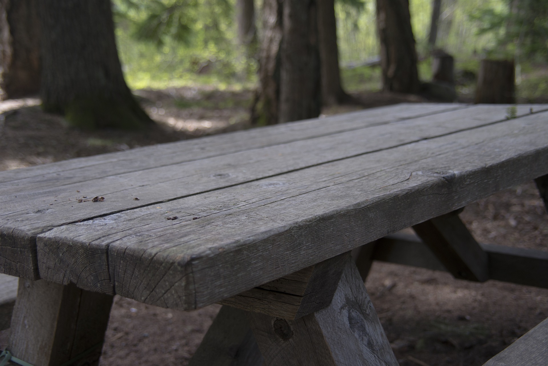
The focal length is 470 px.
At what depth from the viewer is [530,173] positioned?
1.54m

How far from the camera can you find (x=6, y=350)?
56.0 inches

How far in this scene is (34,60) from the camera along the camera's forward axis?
641 cm

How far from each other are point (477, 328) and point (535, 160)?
1.46 metres

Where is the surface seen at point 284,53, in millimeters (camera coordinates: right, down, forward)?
(111, -1345, 4836)

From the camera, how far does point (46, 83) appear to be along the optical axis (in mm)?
5332

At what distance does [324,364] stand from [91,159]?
120 centimetres

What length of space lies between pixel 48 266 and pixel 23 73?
6.38 meters

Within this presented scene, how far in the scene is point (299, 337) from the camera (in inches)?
43.7

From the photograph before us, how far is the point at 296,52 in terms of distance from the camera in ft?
15.7

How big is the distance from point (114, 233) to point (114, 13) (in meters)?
10.1

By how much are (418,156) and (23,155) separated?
3.97m

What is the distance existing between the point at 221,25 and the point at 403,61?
783 centimetres

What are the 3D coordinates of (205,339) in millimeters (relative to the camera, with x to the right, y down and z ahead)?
(-247, 560, 1676)

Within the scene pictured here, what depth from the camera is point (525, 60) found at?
23.0 ft

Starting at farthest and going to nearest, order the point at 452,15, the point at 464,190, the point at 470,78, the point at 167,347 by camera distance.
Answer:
the point at 452,15, the point at 470,78, the point at 167,347, the point at 464,190

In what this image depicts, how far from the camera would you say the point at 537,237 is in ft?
12.5

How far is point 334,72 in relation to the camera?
7.96 m

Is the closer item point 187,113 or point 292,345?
point 292,345

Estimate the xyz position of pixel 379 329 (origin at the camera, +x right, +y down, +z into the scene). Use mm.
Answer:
(279, 389, 1239)

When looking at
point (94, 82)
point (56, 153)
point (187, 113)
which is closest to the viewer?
point (56, 153)

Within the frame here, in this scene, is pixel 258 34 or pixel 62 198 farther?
pixel 258 34

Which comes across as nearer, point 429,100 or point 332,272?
point 332,272
